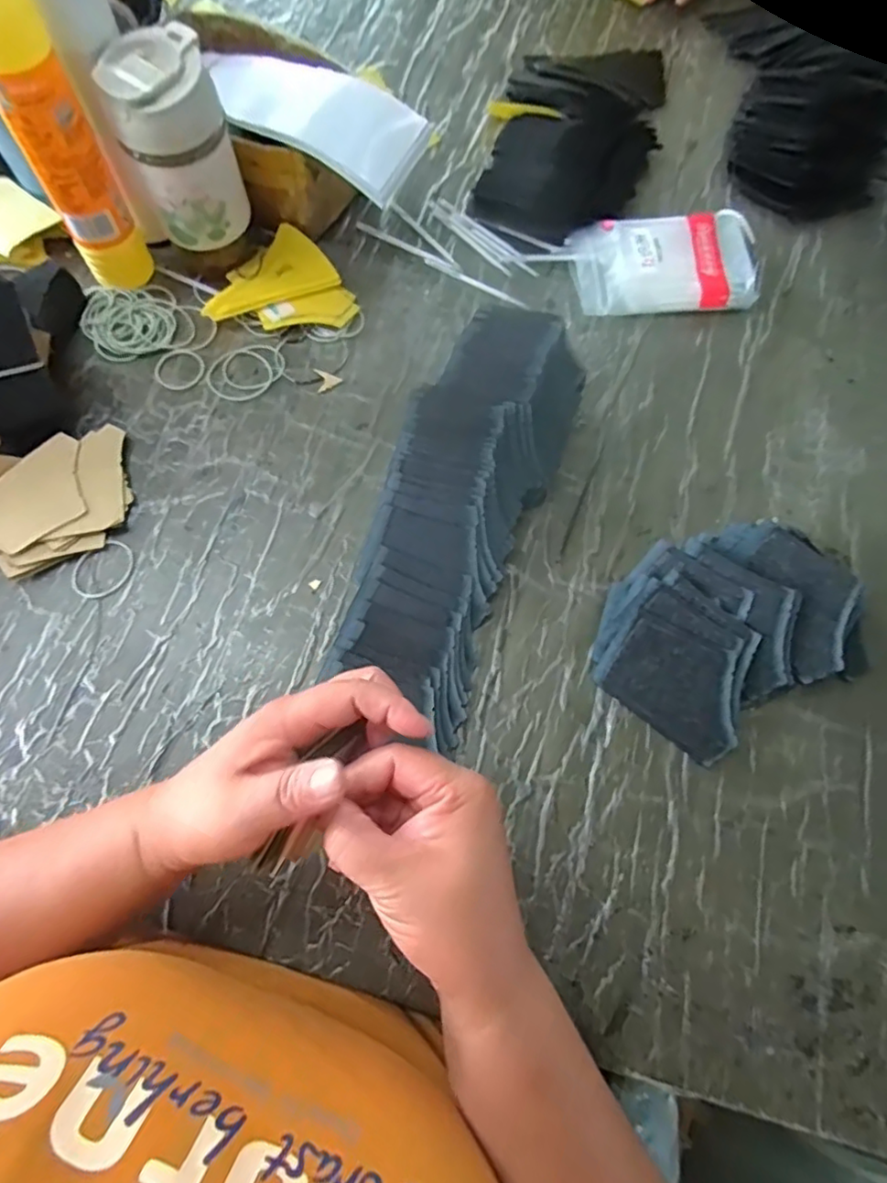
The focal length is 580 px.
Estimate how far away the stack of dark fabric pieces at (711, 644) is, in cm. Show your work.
Edge pixels: (612, 698), (839, 559)
True span ≈ 19.5 cm
Span in pixels = sqrt((839 - 612)^2 + (698 - 559)^2) = 266 px
Depth = focal length * true span / span in pixels = 580 * 19.5 / 266 = 42.5 cm
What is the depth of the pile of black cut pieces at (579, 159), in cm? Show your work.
Edge pixels: (470, 215), (661, 54)
True span ≈ 26.3 cm
Span in pixels = sqrt((661 - 470)^2 + (215 - 54)^2) = 250 px
Depth = focal length * true span / span in pixels = 580 * 26.3 / 250 = 61.0 cm
